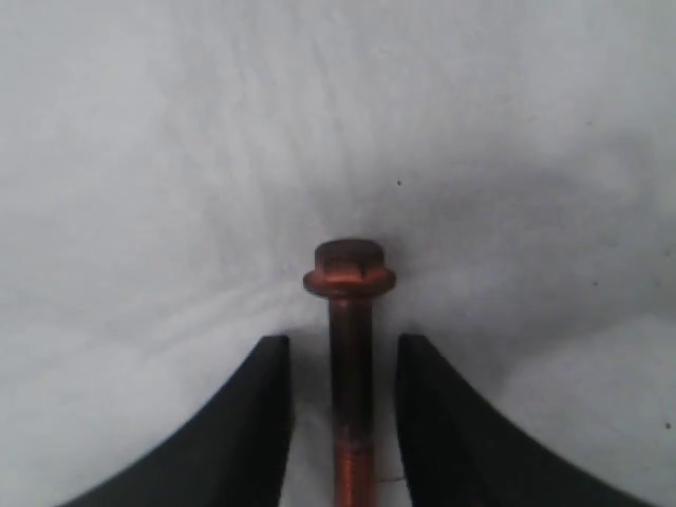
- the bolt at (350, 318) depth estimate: 11.1 cm.
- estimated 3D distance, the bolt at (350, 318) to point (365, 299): 0.5 cm.
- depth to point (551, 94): 12.0 cm.
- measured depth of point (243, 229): 12.3 cm.
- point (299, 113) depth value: 12.0 cm.
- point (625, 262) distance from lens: 12.5 cm.
